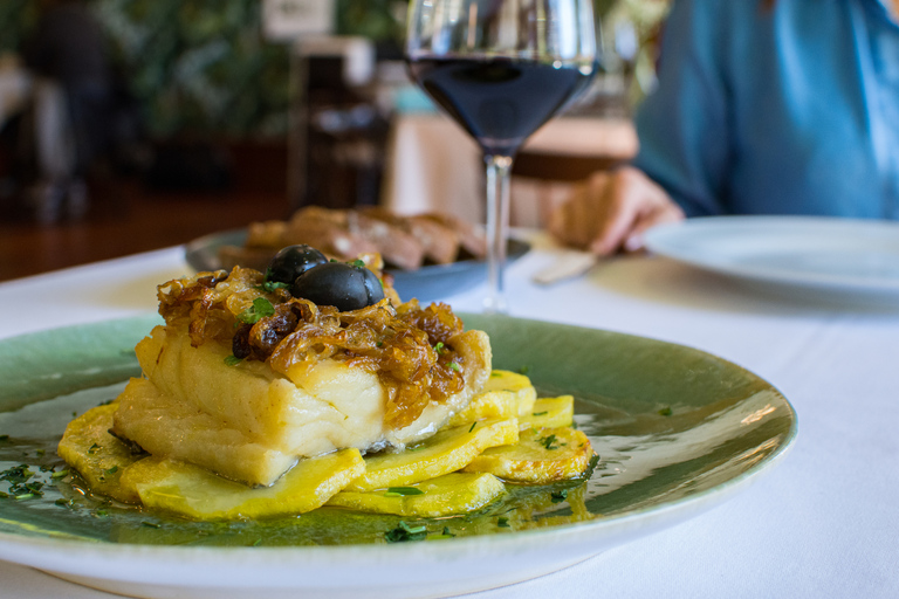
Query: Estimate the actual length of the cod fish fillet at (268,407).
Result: 110 mm
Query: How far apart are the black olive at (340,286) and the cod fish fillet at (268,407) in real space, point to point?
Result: 48 mm
